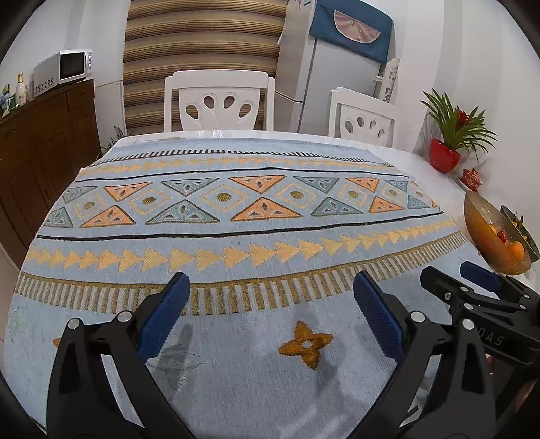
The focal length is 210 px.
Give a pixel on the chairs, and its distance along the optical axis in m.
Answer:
(219, 101), 0.588 m

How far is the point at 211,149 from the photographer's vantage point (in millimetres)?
377

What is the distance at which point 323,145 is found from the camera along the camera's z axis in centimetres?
51.0

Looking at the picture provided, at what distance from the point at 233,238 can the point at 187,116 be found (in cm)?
54.6

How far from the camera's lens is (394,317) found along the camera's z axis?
0.220ft

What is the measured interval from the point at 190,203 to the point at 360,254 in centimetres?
21.2

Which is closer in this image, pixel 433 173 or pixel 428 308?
pixel 428 308

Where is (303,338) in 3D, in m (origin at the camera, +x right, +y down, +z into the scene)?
(0.026, 0.095, 0.143)

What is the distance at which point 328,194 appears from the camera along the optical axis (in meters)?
0.307

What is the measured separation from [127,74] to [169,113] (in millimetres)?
1290

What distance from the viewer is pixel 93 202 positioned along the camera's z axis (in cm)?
21.4

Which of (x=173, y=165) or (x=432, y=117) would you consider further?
(x=432, y=117)

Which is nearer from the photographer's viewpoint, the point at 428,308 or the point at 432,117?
the point at 428,308

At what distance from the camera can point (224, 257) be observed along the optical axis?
0.194 meters

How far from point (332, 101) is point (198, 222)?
64.9 cm

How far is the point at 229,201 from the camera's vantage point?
260 mm

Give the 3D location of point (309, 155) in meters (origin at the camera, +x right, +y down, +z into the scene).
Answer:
(0.080, -0.122, 0.403)

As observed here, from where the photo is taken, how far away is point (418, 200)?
1.133ft
